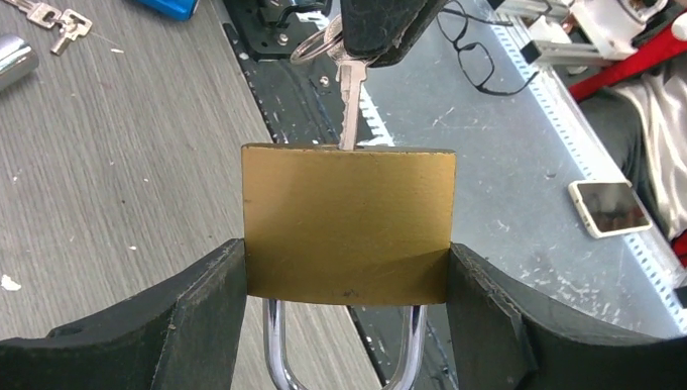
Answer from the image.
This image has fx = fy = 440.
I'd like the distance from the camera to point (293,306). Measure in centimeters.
30.9
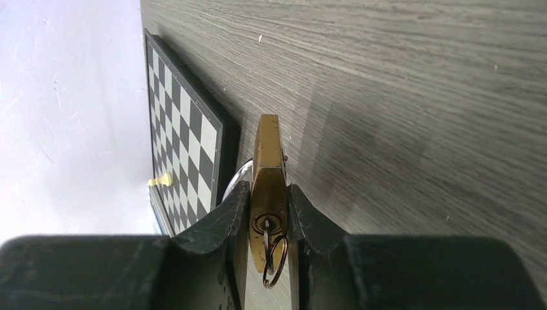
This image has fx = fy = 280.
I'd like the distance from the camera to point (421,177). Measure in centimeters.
11.6
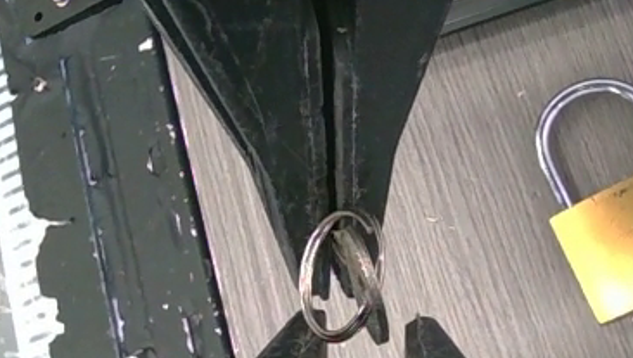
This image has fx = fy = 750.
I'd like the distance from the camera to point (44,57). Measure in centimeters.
46.4
